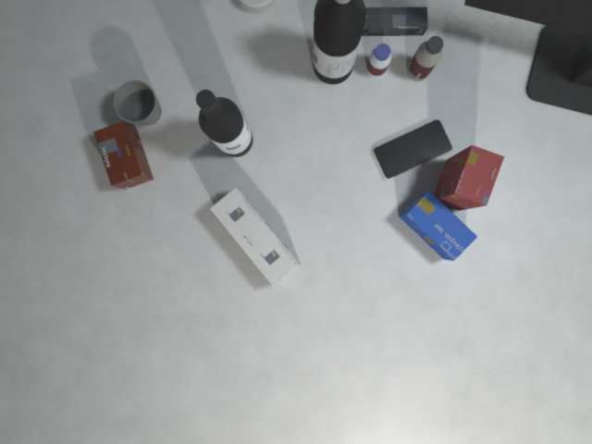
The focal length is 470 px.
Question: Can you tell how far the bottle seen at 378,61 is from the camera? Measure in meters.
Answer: 0.944 m.

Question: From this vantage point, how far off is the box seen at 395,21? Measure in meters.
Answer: 0.986 m.

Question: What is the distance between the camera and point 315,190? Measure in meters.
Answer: 1.018 m.

